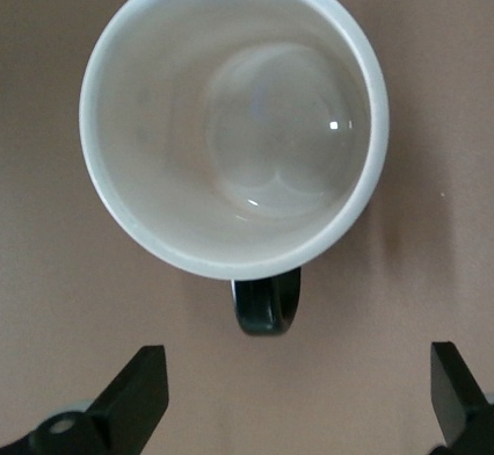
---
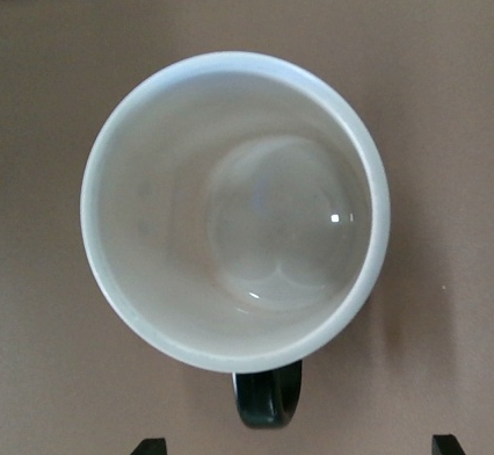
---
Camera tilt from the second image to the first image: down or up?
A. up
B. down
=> B
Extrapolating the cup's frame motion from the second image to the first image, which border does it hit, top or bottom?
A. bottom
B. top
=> B
